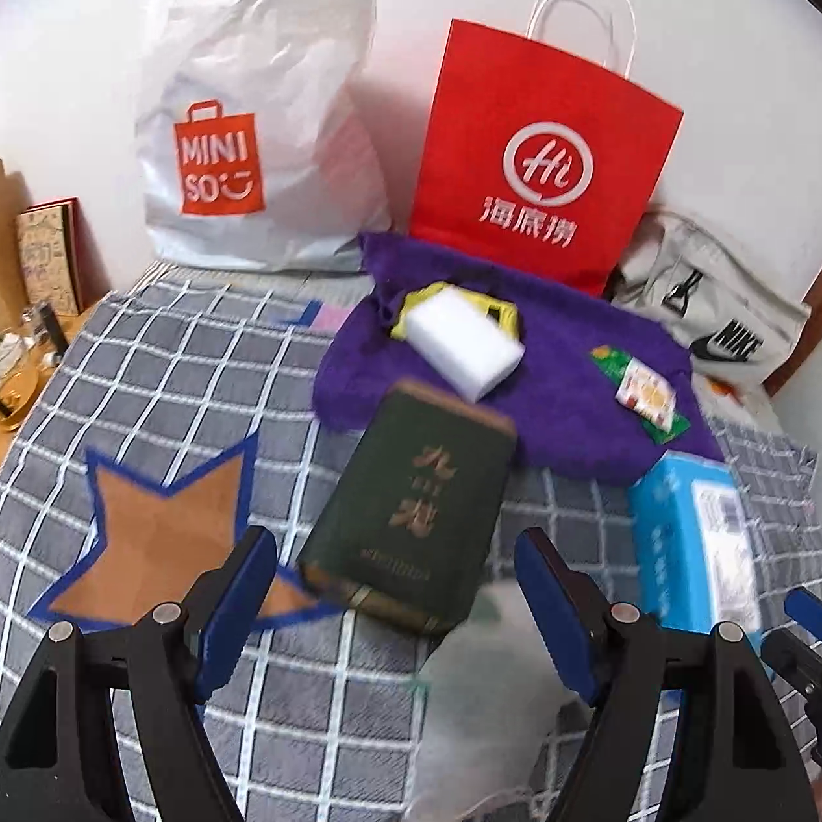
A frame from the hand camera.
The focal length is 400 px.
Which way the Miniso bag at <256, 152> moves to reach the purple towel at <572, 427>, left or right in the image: right.
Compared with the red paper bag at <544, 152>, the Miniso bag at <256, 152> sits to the left in the photo.
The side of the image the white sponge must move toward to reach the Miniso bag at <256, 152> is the left.
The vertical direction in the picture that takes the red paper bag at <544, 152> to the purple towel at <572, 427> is down.
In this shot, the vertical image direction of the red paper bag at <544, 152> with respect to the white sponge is up.
